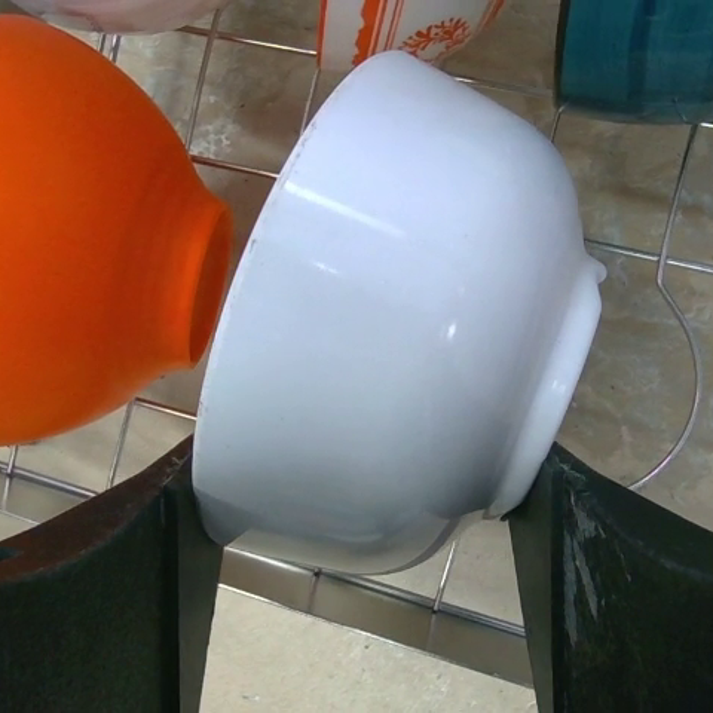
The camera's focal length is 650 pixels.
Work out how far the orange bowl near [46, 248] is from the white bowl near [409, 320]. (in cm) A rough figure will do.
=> My estimate is 8 cm.
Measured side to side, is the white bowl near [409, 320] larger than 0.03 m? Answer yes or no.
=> Yes.
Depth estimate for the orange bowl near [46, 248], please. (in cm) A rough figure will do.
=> Close to 13 cm.
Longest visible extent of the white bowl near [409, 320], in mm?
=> About 83 mm.
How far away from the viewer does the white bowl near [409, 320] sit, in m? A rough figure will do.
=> Maybe 0.09 m.
